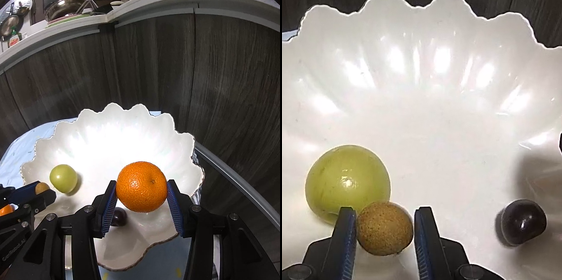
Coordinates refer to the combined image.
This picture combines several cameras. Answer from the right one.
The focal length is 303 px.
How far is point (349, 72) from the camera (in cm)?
24.9
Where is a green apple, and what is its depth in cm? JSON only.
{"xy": [347, 182], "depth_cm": 15.3}
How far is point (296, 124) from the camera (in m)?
0.218
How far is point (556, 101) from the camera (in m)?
0.219
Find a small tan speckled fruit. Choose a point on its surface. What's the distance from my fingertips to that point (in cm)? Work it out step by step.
Where the fingertips would meet: pixel (384, 217), depth ~ 13.1 cm
Small tan speckled fruit: pixel (385, 228), depth ~ 10.4 cm
Ahead = object depth - fingertip depth = 10.4 - 13.1 = -2.7 cm
Right of the fingertips ~ 0.0 cm
Down from the fingertips ~ -0.3 cm
Distance = sqrt(ahead**2 + right**2 + down**2) = sqrt((-2.7)**2 + 0.0**2 + (-0.3)**2) = 2.7 cm
